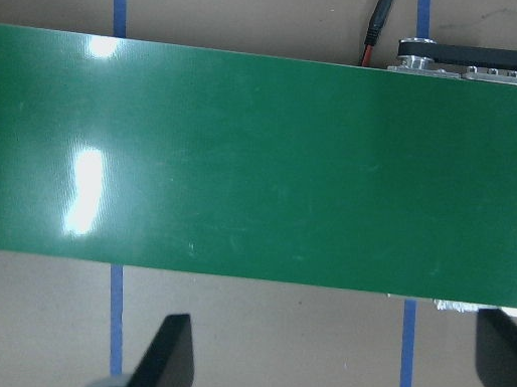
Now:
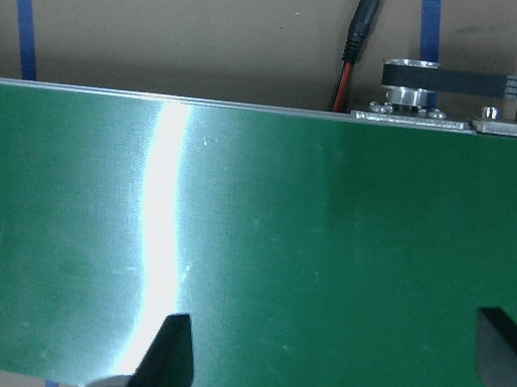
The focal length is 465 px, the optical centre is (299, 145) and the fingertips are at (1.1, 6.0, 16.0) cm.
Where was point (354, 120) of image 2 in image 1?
[388, 70]
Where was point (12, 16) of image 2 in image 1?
[109, 0]
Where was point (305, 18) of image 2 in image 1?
[337, 14]
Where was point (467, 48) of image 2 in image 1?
[446, 38]
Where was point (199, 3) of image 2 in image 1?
out of view
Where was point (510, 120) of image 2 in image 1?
[485, 72]
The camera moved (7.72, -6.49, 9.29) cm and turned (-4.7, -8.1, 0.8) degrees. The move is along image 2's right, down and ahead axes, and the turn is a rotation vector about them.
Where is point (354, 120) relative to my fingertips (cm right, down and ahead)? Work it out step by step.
Same point in image 1: (388, 70)
Lens distortion: small
With the camera's turn undone = (388, 70) rotated by (4.7, 8.1, -0.8) degrees = (459, 25)
Disparity in x = 459 - 354 = 105 px
Pixels from centre = 459 - 299 = 160 px
Depth = (focal length * move right - pixels from centre * move ahead) / disparity = (465 * 7.72 - 160 * 9.29) / 105 = (3589.8 - 1486.4) / 105 = 2103.4 / 105 = 20.0 cm
Right of the camera = (x - centre x) * depth / focal length = (354 - 299) * 20.0 / 465 = 2.4 cm
Down from the camera = (y - centre y) * depth / focal length = (120 - 145) * 20.0 / 465 = -1.1 cm
Offset = (right, down, depth) - fingertips = (2.4, -1.1, 20.0) - (1.1, 6.0, 16.0) = (1.3, -7.1, 4.0) cm
Between the fingers? no
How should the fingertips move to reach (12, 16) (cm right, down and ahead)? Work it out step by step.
Same point in image 1: (109, 0)
Lens distortion: small
With the camera's turn undone = (109, 0) rotated by (4.7, 8.1, -0.8) degrees = (176, -33)
Disparity in x = 176 - 12 = 164 px
Pixels from centre = 176 - 299 = -123 px
Depth = (focal length * move right - pixels from centre * move ahead) / disparity = (465 * 7.72 - (-123) * 9.29) / 164 = (3589.8 - (-1142.67)) / 164 = 4732.47 / 164 = 28.9 cm
Right of the camera = (x - centre x) * depth / focal length = (12 - 299) * 28.9 / 465 = -17.8 cm
Down from the camera = (y - centre y) * depth / focal length = (16 - 145) * 28.9 / 465 = -8.0 cm
Offset = (right, down, depth) - fingertips = (-17.8, -8.0, 28.9) - (1.1, 6.0, 16.0) = (-18.9, -14.0, 12.9) cm
Between the fingers? no
